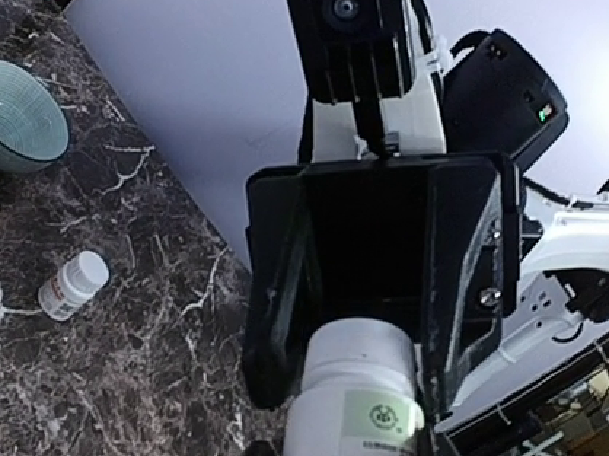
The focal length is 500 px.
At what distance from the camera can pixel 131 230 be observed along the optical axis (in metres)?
0.522

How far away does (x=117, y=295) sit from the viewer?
44.1 cm

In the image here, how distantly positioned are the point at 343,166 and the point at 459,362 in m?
0.086

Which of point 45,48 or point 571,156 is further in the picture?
point 571,156

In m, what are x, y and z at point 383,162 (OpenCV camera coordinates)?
(0.028, -0.023, 0.176)

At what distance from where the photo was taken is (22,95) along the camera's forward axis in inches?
15.73

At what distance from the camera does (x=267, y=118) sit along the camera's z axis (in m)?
0.725

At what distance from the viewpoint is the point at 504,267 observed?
0.566 ft

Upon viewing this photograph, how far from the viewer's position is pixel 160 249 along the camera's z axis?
0.550m

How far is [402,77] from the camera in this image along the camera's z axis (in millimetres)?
149

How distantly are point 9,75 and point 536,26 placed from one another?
665 millimetres

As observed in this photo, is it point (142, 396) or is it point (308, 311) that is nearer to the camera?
point (308, 311)

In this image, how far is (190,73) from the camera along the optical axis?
0.724 m

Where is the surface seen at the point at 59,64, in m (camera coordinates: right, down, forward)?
(-0.317, -0.202, 0.564)

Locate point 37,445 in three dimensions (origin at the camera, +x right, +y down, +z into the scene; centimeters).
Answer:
(-17.7, 14.5, 27.9)

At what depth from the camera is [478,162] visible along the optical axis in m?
0.156

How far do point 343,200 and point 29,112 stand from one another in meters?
0.371

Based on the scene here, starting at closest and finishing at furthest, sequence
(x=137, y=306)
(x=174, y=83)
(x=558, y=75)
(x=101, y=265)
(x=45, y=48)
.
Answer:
1. (x=101, y=265)
2. (x=137, y=306)
3. (x=45, y=48)
4. (x=558, y=75)
5. (x=174, y=83)

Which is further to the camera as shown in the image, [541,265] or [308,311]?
[541,265]

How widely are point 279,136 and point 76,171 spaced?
32.3 centimetres

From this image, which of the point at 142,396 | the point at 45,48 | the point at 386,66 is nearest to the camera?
the point at 386,66

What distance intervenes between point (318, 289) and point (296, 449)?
9.3 centimetres

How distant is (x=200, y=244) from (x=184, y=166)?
0.598 feet
